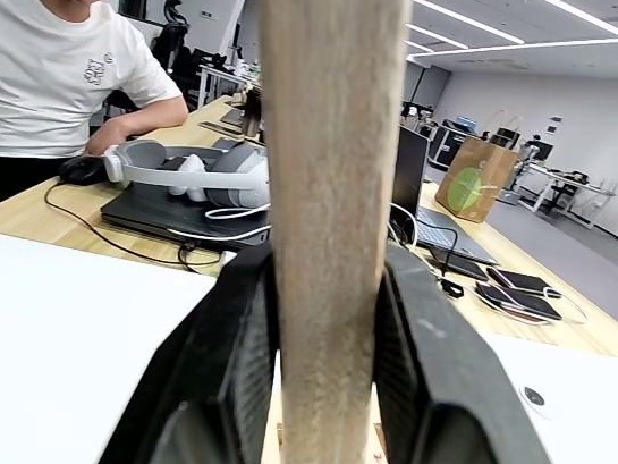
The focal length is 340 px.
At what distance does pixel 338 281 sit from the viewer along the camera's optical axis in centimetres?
7.1

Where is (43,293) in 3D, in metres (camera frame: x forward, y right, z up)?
(0.364, -0.270, -0.063)

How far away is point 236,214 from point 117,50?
0.738 meters

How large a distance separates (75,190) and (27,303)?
0.300 meters

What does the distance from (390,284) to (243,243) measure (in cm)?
48.3

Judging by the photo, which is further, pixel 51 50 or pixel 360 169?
pixel 51 50

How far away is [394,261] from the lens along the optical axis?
0.078 m

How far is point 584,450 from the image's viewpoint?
1.217 ft

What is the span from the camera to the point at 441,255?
0.791 meters

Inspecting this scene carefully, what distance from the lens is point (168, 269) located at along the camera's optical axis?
45.6cm

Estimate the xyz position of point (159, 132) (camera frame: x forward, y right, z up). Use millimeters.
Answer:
(1075, -451, 301)

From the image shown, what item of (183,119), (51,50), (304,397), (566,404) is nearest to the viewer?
(304,397)

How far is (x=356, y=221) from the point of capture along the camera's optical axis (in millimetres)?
66

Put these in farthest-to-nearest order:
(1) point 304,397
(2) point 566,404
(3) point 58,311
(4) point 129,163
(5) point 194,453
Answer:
(4) point 129,163
(2) point 566,404
(3) point 58,311
(1) point 304,397
(5) point 194,453

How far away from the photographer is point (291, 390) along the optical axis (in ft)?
0.268

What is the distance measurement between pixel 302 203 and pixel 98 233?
1.716ft

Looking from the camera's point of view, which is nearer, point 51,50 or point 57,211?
point 57,211

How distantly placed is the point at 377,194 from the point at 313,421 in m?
0.058

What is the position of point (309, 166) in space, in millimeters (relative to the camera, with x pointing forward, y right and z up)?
(62, 0, 12)

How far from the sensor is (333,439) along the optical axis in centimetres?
8.5

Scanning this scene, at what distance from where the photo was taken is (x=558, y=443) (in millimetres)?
372

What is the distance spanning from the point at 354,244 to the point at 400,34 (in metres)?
0.036

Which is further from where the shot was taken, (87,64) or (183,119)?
(183,119)
